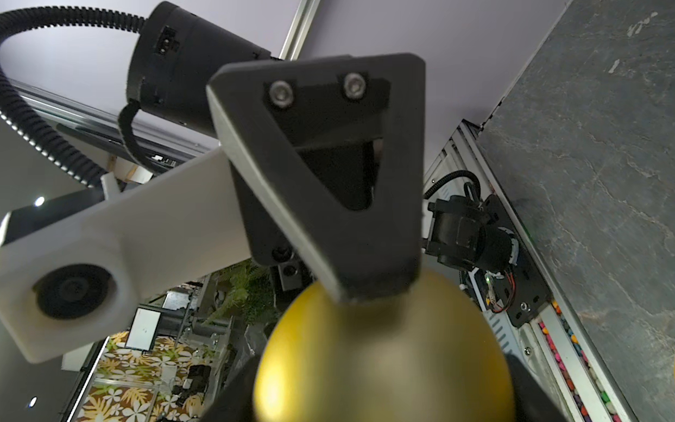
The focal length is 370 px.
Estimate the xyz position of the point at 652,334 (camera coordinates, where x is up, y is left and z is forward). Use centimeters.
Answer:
(-11.2, -30.7, 33.5)

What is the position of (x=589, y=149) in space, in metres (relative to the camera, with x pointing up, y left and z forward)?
(0.076, -0.331, 0.439)

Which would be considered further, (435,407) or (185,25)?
(185,25)

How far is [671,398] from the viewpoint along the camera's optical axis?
312 mm

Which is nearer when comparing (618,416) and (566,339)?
(618,416)

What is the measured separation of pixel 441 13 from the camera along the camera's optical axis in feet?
1.911

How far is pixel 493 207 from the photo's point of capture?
58.2 cm

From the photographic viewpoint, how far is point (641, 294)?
0.351 metres

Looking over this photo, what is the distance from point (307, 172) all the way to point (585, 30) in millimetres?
599

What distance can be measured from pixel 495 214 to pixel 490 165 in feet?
0.315

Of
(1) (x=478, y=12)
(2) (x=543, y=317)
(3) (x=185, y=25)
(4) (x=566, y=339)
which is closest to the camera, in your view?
(3) (x=185, y=25)

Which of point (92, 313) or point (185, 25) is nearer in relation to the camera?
point (92, 313)

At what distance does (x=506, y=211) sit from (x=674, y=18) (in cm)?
30.6

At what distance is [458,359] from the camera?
7.0 cm

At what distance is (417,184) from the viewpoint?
0.086 meters

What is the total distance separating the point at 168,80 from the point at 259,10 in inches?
19.77

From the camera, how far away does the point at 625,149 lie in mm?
394

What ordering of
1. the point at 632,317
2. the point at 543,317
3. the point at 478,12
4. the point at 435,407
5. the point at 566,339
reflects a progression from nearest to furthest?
the point at 435,407 → the point at 632,317 → the point at 566,339 → the point at 543,317 → the point at 478,12

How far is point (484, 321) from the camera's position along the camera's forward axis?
0.079 m

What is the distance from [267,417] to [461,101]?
70.7cm

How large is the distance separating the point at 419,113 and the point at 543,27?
0.655 metres

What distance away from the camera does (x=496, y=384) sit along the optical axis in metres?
0.072

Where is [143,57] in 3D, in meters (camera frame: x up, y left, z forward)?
(0.066, 0.087, 0.171)
